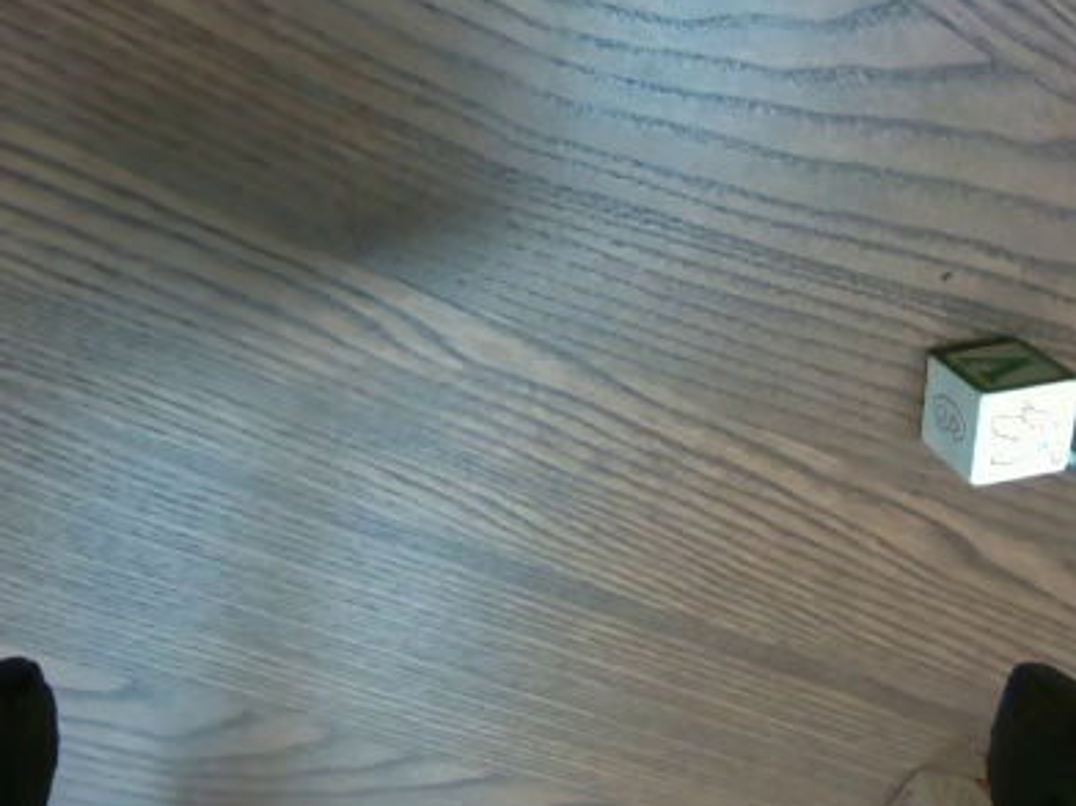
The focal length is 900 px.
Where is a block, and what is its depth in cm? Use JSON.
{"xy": [1005, 394], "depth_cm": 24.5}
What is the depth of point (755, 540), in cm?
29.6
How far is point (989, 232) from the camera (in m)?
0.26
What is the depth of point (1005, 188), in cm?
25.1
